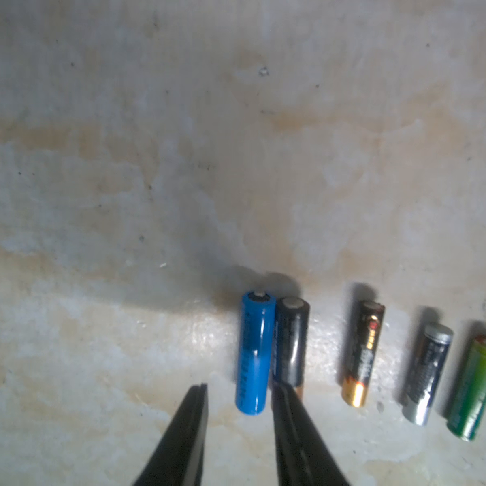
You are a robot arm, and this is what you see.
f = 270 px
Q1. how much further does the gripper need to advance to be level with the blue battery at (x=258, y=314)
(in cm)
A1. 2.0 centimeters

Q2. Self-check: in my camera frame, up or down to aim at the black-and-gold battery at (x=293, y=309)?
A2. up

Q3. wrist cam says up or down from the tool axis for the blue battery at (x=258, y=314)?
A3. up

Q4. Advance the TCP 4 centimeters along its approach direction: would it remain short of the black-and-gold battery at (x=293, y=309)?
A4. no

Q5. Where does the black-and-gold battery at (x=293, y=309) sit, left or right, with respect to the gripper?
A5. right

